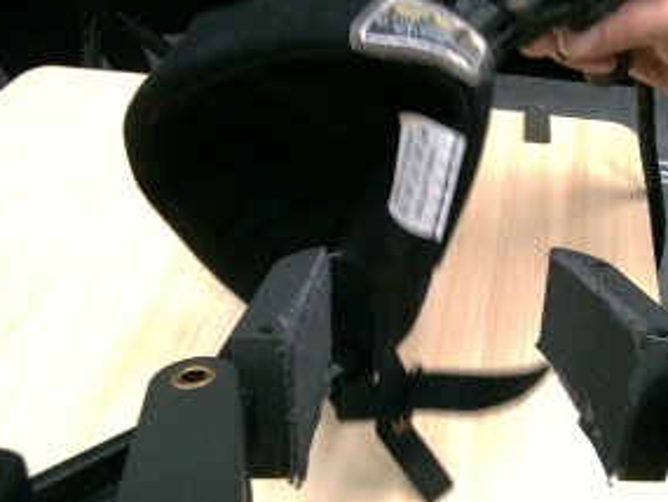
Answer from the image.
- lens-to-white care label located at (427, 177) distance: 0.18 m.
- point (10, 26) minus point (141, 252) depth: 1.22 m.
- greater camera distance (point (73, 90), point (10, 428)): Point (73, 90).
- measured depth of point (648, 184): 0.35 m.
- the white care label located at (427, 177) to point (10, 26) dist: 1.82 m.
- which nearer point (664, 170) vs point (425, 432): Point (425, 432).
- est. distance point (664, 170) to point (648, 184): 1.17 m.
